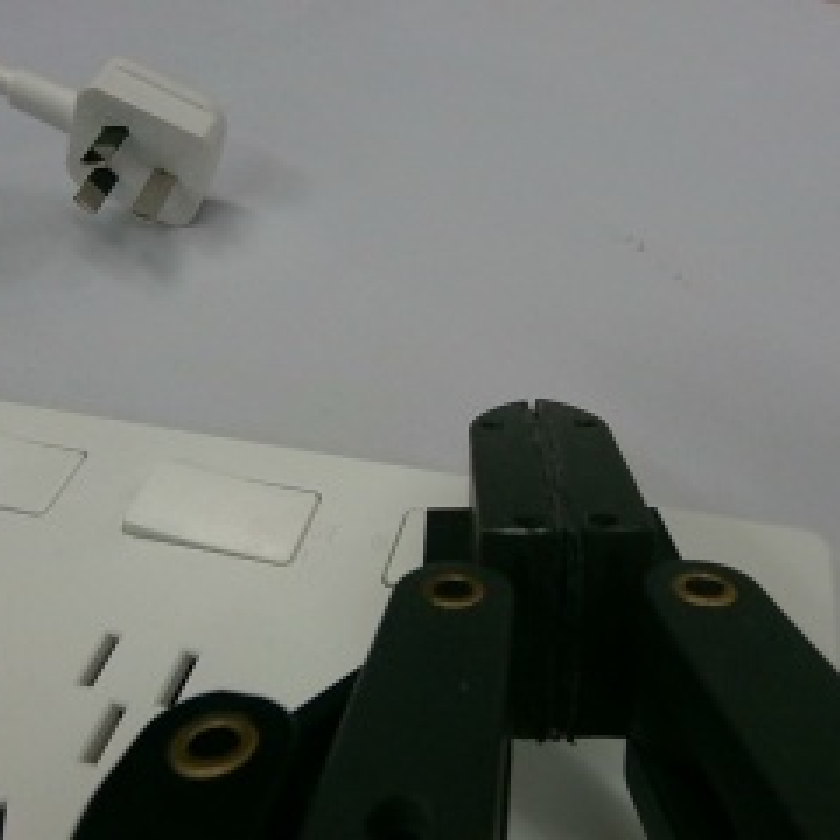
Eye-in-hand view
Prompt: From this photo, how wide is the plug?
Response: The plug has a width of 1.5 inches.

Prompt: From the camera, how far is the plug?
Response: The z-distance from the camera to the plug is 7.8 inches.

